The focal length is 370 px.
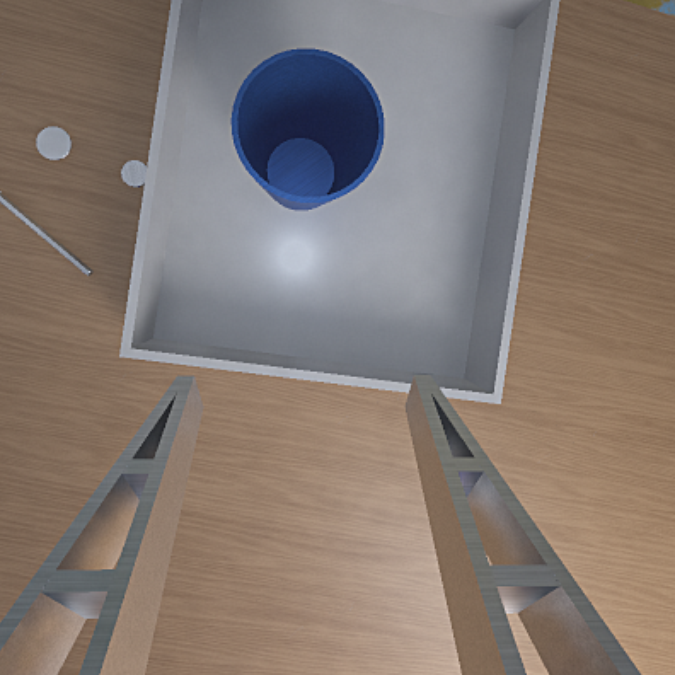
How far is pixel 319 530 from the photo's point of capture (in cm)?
30.3

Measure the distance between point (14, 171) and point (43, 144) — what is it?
0.03 metres

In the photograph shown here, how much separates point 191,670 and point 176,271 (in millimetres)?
291

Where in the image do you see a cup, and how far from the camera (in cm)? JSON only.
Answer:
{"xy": [307, 126], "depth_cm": 23.2}

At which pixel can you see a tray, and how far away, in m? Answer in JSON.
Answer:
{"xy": [375, 246], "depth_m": 0.271}

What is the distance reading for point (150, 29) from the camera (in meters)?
0.22

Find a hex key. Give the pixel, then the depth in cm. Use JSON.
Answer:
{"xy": [28, 222], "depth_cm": 23.0}

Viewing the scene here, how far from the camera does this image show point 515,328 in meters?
0.30

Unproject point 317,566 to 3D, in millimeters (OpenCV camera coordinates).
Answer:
(-18, 165, 308)

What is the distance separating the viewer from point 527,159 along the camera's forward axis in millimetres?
238

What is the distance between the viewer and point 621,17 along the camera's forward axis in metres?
0.28

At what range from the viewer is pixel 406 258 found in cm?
27.7

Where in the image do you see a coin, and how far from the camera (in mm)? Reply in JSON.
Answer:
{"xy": [133, 173], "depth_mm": 237}

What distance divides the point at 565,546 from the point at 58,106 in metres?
0.50

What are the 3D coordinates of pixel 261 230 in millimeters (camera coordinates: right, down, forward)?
(-56, -80, 257)

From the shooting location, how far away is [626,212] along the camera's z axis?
0.988 ft

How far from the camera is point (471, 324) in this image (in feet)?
0.96
